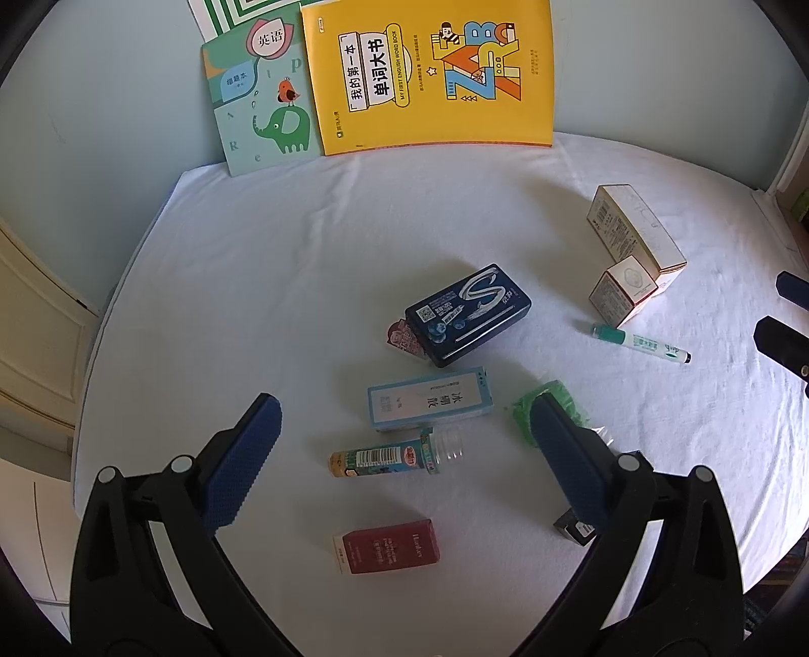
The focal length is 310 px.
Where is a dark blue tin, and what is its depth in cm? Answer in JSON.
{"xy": [468, 313], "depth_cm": 23.8}
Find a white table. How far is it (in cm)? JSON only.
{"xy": [303, 263], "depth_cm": 30.4}
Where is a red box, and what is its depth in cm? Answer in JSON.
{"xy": [387, 546], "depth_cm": 16.0}
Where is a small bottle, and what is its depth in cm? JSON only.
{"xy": [394, 457], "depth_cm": 19.1}
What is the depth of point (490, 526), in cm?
17.7
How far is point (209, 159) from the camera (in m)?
0.45
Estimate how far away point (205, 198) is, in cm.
40.4
